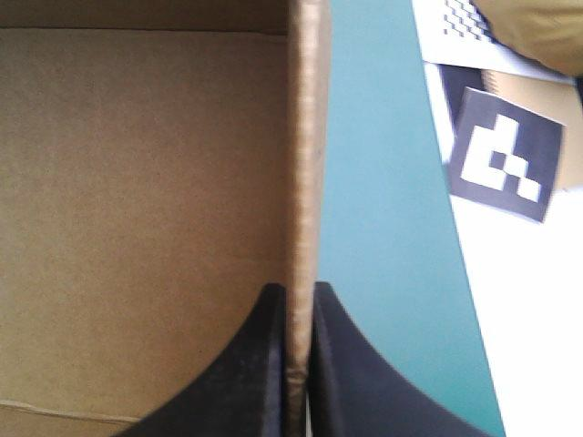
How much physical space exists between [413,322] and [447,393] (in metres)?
0.062

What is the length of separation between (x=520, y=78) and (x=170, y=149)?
0.432m

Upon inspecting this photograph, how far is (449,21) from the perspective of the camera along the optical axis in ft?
1.552

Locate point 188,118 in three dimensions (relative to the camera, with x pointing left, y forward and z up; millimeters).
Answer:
(40, 175, 31)

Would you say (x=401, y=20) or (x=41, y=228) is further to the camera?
(x=401, y=20)

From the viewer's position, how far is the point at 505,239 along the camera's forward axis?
43.9 centimetres

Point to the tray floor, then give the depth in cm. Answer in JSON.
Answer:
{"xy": [138, 209], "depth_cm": 18.3}

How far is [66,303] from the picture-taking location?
193mm

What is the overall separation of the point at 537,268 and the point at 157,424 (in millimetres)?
460

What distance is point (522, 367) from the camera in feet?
1.363

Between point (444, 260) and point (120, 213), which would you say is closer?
point (120, 213)

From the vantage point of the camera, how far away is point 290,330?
0.298ft

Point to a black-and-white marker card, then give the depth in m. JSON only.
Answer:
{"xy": [503, 155], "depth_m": 0.457}

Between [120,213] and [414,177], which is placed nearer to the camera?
[120,213]

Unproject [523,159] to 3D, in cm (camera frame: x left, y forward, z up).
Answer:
(-23.6, 46.1, 3.8)

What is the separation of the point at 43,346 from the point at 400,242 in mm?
278

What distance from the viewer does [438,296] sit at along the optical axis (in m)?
0.385

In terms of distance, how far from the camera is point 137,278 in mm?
186

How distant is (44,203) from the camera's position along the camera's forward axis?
18.9cm
